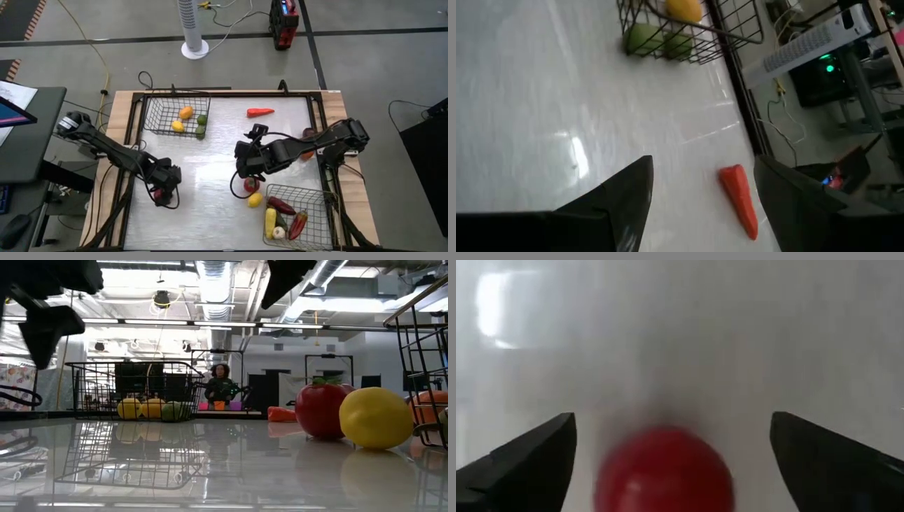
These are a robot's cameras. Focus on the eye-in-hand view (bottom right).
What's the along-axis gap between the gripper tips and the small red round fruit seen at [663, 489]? Estimated 0.025 m.
